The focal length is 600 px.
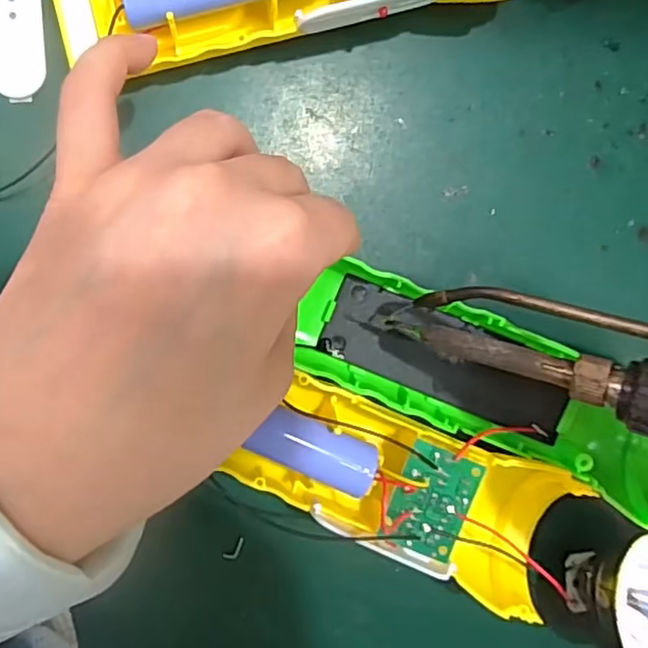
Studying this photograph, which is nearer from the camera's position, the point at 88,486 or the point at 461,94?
the point at 88,486

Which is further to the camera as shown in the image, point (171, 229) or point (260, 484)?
point (260, 484)

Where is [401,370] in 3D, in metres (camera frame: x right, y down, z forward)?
(0.026, 0.015, 0.230)

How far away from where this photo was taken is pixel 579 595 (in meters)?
0.252

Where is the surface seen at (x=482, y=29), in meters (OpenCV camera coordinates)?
(0.059, -0.114, 0.229)

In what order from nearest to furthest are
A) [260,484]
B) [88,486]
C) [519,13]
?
[88,486] → [260,484] → [519,13]

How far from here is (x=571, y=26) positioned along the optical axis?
23.7 cm

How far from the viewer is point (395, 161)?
0.744 feet

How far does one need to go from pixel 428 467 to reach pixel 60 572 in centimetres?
12.8

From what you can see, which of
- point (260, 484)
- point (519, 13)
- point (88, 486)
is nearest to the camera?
point (88, 486)

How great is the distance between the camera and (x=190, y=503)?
0.223 metres

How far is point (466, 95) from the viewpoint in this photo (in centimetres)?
23.1

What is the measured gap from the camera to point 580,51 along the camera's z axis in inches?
9.41

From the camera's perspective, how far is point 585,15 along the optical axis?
23.7 centimetres

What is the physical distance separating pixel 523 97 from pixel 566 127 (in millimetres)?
20

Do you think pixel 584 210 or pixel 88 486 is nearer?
pixel 88 486

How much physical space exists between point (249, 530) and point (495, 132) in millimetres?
176

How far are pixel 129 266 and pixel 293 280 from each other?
0.036 meters

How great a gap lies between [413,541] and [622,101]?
0.593ft

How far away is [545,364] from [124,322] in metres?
0.121

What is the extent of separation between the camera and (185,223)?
0.123 m

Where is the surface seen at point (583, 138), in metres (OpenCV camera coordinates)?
(0.097, -0.073, 0.242)

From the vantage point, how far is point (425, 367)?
23.0 centimetres
